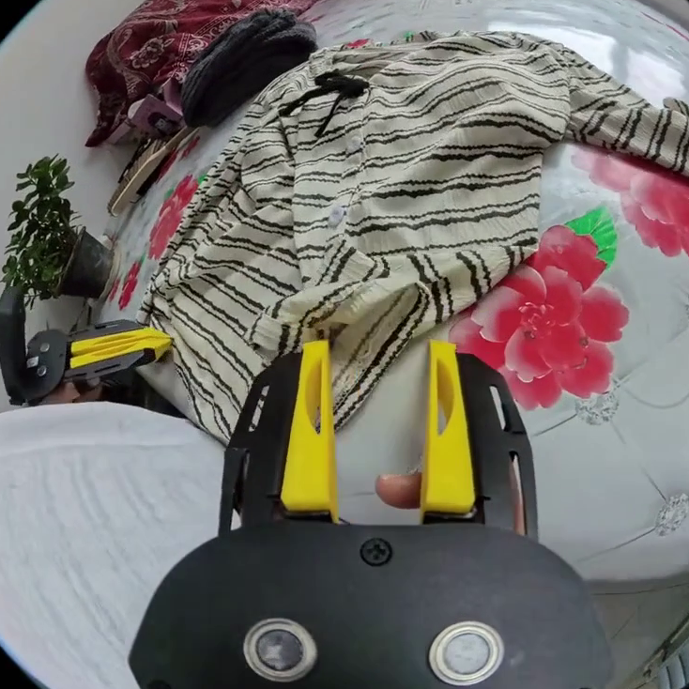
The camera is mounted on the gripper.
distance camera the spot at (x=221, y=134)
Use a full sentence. The distance from the camera to the spot at (x=221, y=134) is 50 cm.
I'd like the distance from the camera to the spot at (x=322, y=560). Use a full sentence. From the lens, the spot at (x=322, y=560) is about 4 cm away.
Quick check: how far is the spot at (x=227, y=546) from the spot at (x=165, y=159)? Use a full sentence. In the real scene, the spot at (x=227, y=546) and the spot at (x=165, y=159) are separated by 118 cm, point to point.
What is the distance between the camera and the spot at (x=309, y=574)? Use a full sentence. The spot at (x=309, y=574) appears at a camera distance of 4 cm.
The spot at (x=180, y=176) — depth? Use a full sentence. Looking through the camera, the spot at (x=180, y=176) is about 56 cm away.
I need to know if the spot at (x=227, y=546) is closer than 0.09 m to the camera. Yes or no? yes
